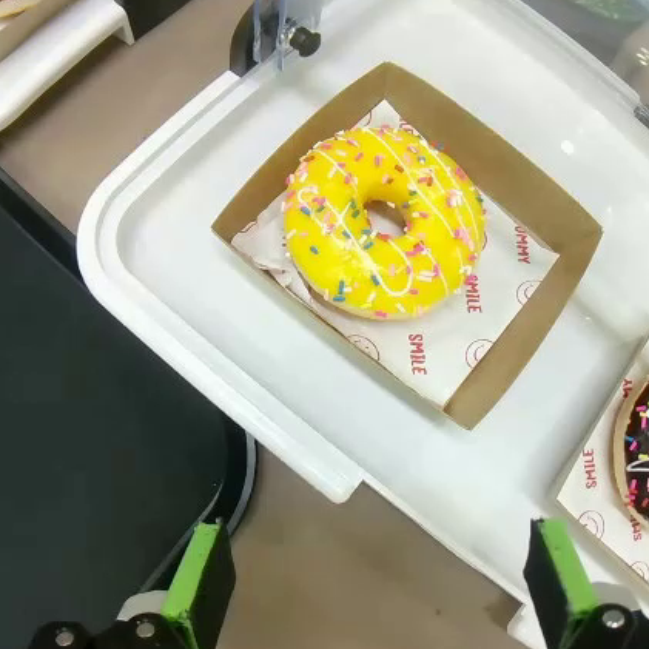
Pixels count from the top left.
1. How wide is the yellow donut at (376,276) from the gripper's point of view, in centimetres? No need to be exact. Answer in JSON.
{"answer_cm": 9}
